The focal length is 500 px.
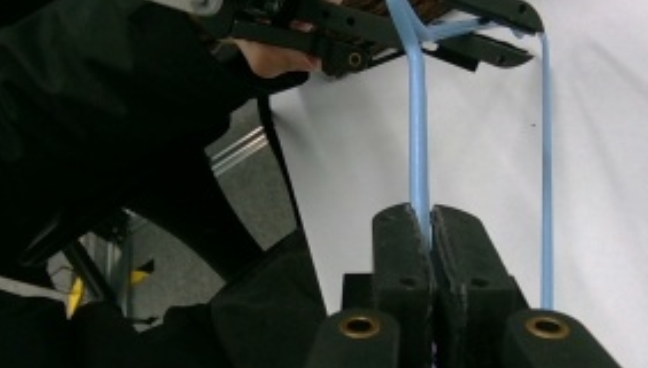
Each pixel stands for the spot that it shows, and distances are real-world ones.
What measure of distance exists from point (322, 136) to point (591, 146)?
7.73 inches

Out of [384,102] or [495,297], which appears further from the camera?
[384,102]

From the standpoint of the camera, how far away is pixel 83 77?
1.064 ft

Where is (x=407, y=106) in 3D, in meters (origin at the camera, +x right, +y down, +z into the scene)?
(0.062, -0.056, 0.366)

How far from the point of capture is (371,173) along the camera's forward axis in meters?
0.348

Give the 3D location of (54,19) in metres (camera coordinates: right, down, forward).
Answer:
(-0.162, -0.099, 0.328)

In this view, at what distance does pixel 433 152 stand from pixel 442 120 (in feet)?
0.089

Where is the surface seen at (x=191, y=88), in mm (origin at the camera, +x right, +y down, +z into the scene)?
(-80, -58, 323)

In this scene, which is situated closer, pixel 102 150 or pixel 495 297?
pixel 495 297

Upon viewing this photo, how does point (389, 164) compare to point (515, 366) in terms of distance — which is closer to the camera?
point (515, 366)

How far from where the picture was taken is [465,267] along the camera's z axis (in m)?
0.082

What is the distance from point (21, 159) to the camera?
360 millimetres

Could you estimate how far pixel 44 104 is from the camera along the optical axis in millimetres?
339

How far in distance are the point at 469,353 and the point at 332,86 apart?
0.365 m

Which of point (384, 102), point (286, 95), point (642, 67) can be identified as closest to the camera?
point (642, 67)

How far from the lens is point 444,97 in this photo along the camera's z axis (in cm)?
35.2

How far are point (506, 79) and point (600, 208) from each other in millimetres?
118

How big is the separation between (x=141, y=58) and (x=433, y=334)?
10.76 inches

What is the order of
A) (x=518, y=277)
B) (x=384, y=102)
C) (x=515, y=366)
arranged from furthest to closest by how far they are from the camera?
(x=384, y=102) → (x=518, y=277) → (x=515, y=366)

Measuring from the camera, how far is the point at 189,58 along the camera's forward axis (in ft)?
1.005

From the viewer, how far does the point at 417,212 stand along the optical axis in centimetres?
12.0

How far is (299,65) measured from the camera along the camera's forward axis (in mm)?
226

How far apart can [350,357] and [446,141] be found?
0.282 metres
